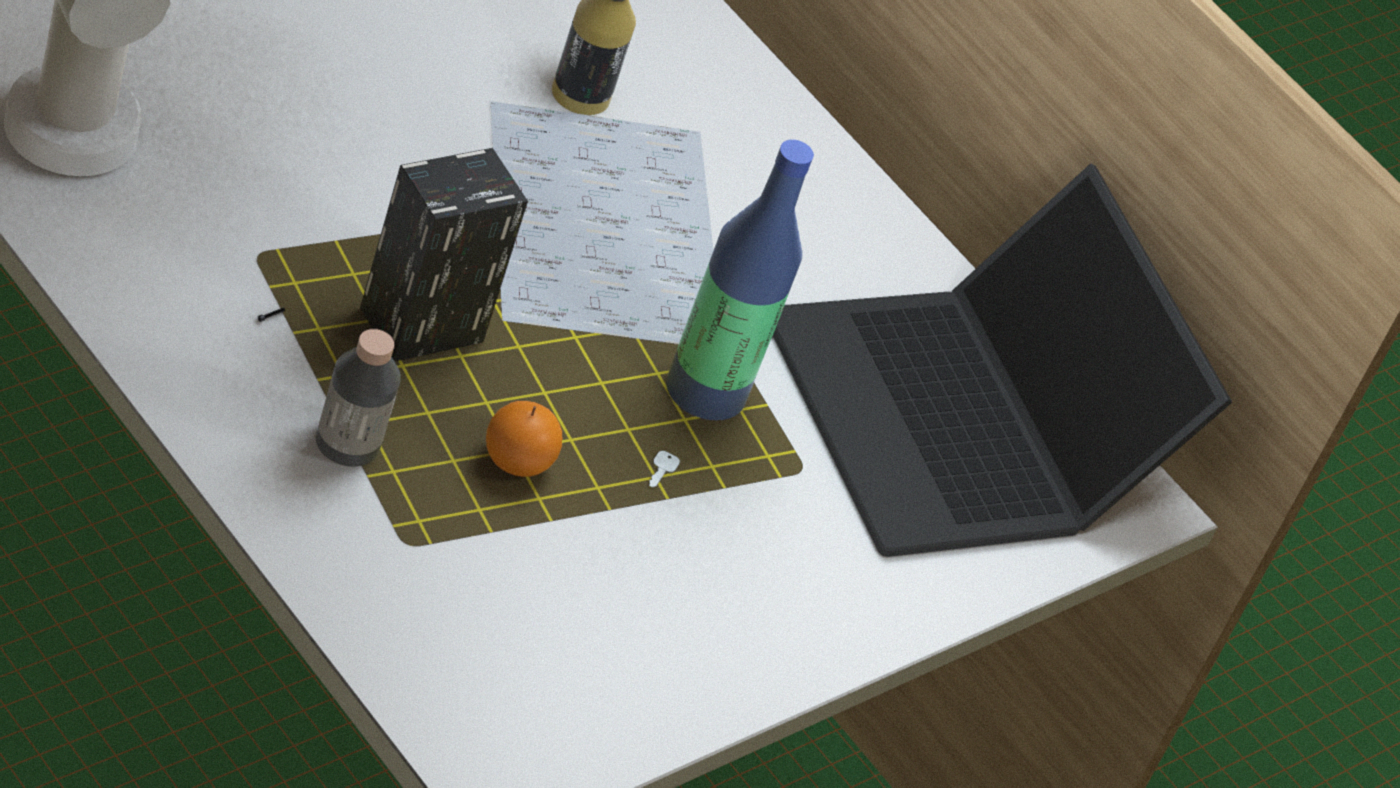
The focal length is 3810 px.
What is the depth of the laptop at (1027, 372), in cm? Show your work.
True span ≈ 34.2 cm
Edges: (836, 466), (1173, 301)
Span in pixels = √((1173 − 836)² + (466 − 301)²) = 375 px
Depth = focal length × true span / span in pixels = 3810 × 34.2 / 375 = 347.5 cm
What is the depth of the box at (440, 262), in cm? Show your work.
True span ≈ 19.8 cm
Edges: (414, 356), (473, 151)
Span in pixels = √((473 − 414)² + (356 − 151)²) = 213 px
Depth = focal length × true span / span in pixels = 3810 × 19.8 / 213 = 354.2 cm
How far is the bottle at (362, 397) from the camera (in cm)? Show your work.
True span ≈ 5.6 cm
Edges: (329, 388), (392, 406)
Span in pixels = √((392 − 329)² + (406 − 388)²) = 66 px
Depth = focal length × true span / span in pixels = 3810 × 5.6 / 66 = 323.3 cm
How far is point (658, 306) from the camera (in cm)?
353.5
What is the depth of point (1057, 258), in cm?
356.4
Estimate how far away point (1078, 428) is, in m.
3.493
